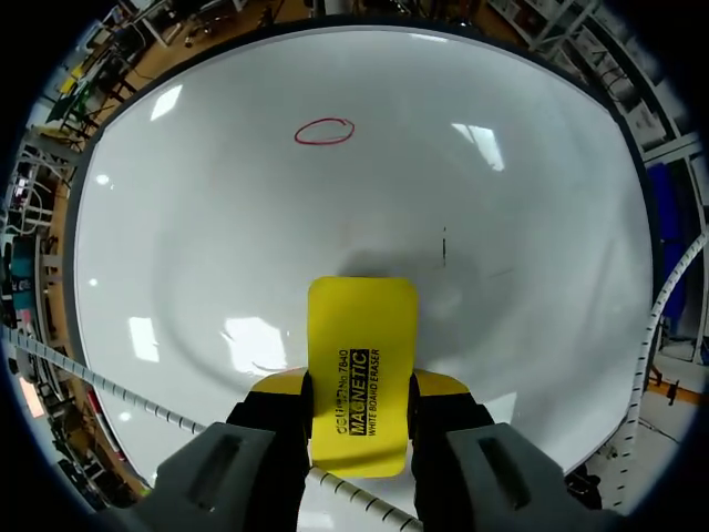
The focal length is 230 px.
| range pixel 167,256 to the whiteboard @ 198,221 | 41 millimeters |
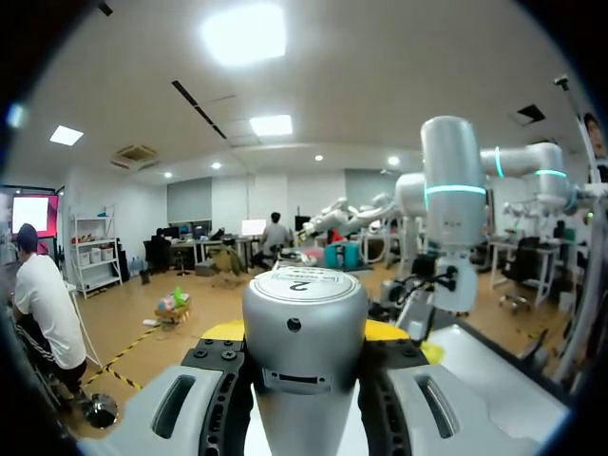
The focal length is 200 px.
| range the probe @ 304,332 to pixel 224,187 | 5243 millimeters |
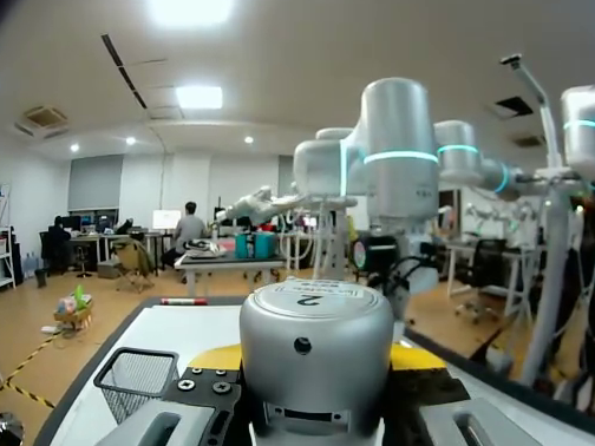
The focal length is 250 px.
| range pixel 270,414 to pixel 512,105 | 3713 millimeters |
